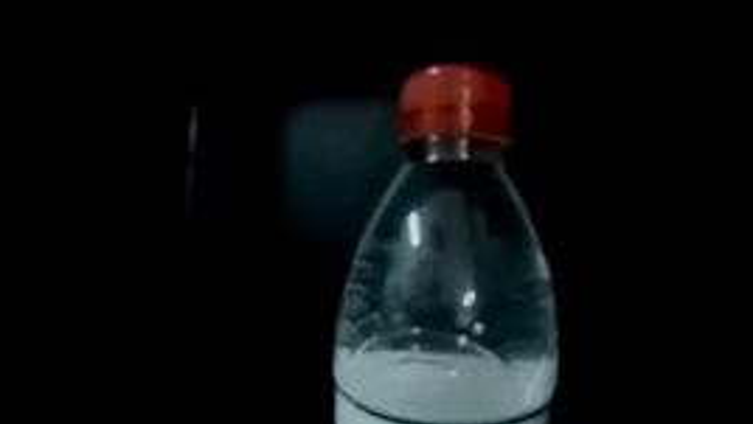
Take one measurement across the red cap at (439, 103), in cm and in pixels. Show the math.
True size ≈ 2.9 cm
Edges: (400, 103), (509, 103)
Size in the image = 509 − 400 = 109 px
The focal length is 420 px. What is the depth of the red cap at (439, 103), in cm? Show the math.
Depth = focal length × true size ÷ size in the image = 420 × 2.9 ÷ 109 = 11.2 cm
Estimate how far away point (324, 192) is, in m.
0.334
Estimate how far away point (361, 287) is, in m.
0.085
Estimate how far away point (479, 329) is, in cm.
7.5
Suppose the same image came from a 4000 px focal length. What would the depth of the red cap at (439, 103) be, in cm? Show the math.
Depth = focal length × true size ÷ size in the image = 4000 × 2.9 ÷ 109 = 106.4 cm
